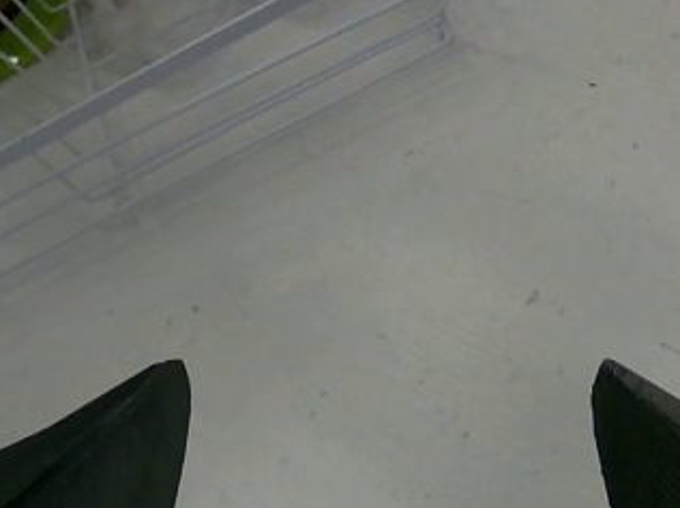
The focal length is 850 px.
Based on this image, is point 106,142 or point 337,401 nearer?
point 337,401

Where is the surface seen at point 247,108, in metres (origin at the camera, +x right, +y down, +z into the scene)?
(-0.050, -0.080, 0.471)

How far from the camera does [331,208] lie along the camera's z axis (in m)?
0.43

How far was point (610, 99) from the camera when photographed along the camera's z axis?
39.6cm

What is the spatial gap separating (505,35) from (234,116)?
153 mm

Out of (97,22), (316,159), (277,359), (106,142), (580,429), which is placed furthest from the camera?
(97,22)

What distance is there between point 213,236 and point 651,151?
0.22 m

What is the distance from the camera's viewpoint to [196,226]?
17.78 inches

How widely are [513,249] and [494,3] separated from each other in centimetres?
14.2

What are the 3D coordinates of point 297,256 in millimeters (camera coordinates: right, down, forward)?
(-21, 1, 423)

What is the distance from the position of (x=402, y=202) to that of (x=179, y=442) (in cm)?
27.9

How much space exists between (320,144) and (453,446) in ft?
0.57

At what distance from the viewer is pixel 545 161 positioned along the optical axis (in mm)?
395

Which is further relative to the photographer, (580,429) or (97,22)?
(97,22)

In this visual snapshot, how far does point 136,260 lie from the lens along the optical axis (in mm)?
456

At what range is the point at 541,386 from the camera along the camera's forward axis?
1.167 feet

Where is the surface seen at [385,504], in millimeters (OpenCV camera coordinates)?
(20, 107, 360)

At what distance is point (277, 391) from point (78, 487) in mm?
300

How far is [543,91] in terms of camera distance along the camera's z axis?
1.345ft

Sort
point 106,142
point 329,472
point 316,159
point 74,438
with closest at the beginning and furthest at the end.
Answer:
point 74,438
point 329,472
point 316,159
point 106,142

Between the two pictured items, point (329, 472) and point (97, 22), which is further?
point (97, 22)

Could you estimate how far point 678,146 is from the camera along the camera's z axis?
0.38 meters

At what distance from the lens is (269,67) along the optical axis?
47.6 centimetres
